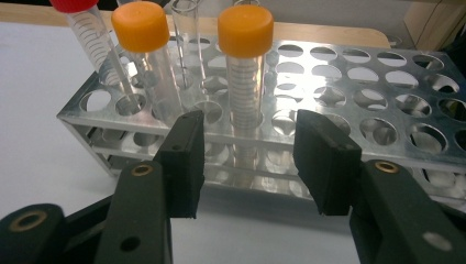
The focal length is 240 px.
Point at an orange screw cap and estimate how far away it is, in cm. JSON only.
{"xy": [137, 18], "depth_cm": 9.0}
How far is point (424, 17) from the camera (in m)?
1.45
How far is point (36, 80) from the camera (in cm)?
27.7
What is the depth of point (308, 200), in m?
0.18
